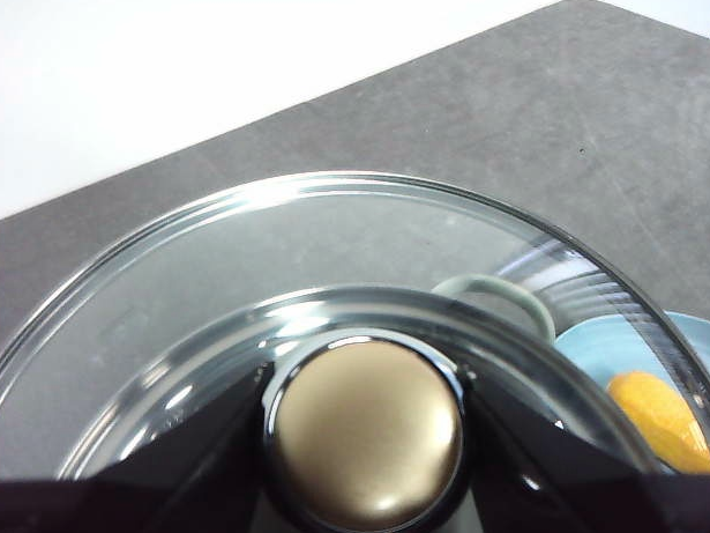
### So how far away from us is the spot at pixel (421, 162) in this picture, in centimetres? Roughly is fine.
about 57 cm

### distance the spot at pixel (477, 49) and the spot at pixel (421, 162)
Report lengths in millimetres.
about 280 mm

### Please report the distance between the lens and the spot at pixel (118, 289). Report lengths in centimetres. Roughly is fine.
about 18 cm

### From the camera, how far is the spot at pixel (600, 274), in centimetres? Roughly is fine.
about 18 cm

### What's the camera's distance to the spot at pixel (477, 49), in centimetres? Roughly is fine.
about 75 cm

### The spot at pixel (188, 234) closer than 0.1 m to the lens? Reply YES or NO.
NO

